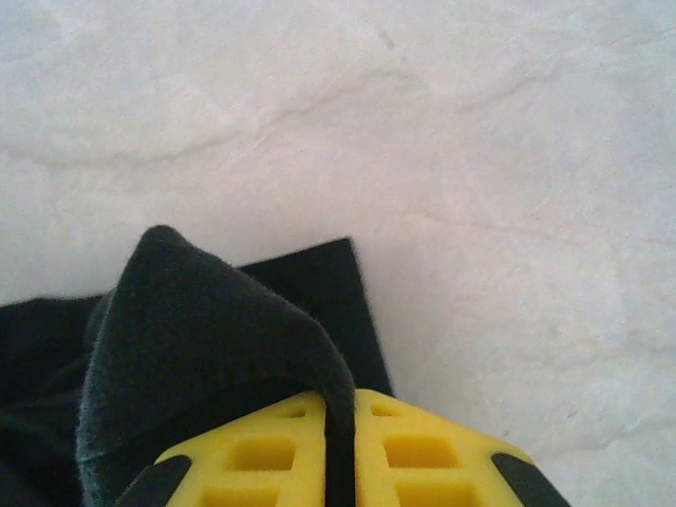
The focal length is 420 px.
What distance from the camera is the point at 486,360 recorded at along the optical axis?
0.547 feet

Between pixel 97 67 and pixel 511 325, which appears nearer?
pixel 511 325

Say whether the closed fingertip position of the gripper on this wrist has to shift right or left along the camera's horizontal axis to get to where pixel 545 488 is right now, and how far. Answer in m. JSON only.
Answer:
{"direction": "right", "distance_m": 0.027}

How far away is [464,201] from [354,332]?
69mm

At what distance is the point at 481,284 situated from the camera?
167 millimetres

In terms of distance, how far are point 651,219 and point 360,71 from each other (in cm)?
12.9

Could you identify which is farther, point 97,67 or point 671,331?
point 97,67

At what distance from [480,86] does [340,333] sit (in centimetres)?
11.5

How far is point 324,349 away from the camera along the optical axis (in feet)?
0.251

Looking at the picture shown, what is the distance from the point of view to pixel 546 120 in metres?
0.163

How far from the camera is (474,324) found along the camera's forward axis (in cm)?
16.7

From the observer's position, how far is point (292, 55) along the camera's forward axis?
0.594 ft

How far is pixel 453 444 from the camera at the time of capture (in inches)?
2.64

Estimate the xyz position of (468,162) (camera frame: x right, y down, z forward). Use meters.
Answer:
(0.055, -0.038, 0.168)

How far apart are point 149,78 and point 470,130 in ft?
0.483

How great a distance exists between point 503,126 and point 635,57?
0.177 feet

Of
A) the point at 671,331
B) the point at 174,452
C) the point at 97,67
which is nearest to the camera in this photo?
the point at 174,452

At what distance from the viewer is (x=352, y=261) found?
17.3 cm

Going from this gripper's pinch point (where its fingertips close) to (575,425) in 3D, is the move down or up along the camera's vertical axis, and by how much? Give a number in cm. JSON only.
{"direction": "down", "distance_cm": 3.2}

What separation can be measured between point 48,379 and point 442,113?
0.675 feet

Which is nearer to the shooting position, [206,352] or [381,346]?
[206,352]

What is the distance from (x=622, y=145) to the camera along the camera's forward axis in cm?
15.9

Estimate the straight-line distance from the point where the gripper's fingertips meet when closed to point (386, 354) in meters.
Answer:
0.083

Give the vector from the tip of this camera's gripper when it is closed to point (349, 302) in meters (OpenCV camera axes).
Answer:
(0.005, -0.016, 0.075)

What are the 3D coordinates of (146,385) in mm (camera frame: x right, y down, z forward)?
(-37, 26, 81)

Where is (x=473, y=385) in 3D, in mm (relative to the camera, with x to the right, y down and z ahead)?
(57, 53, 167)

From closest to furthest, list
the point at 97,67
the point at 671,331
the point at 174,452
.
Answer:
the point at 174,452 → the point at 671,331 → the point at 97,67
